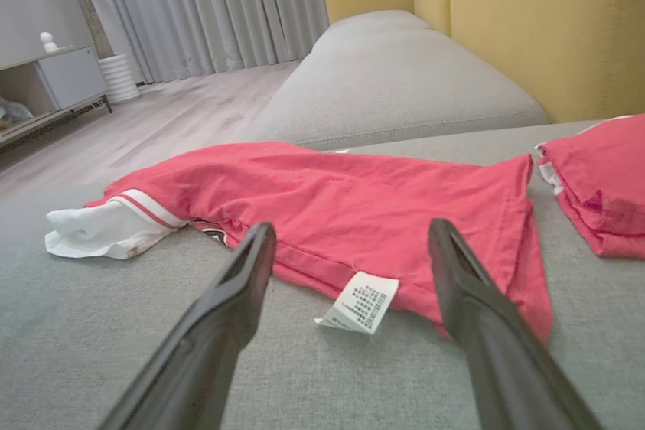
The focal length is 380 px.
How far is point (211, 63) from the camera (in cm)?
373.7
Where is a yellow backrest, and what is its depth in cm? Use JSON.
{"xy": [636, 1], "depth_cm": 47.0}
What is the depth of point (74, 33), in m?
2.920
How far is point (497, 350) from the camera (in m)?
0.069
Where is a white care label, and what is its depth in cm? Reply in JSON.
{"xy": [357, 311], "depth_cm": 19.8}
